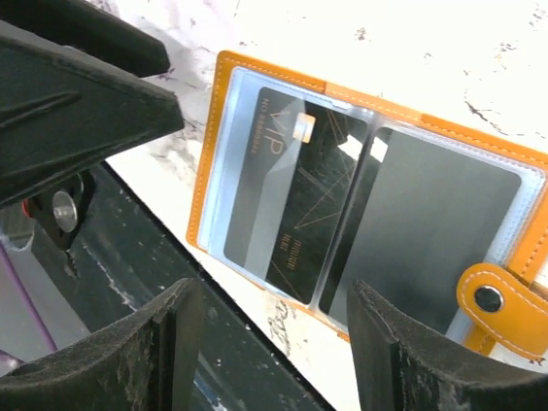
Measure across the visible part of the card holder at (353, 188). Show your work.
True size ≈ 15.7 cm
Edge pixels: (200, 165), (535, 275)
Size in pixels = sqrt((535 - 200)^2 + (275 - 165)^2) = 353 px
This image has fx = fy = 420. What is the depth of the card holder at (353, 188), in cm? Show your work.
Distance from the camera = focal length * true size / size in pixels = 420 * 15.7 / 353 = 18.7 cm
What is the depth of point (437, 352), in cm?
8.1
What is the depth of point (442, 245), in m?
0.16
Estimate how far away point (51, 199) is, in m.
0.31
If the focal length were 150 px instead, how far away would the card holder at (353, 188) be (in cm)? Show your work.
Distance from the camera = focal length * true size / size in pixels = 150 * 15.7 / 353 = 6.7 cm
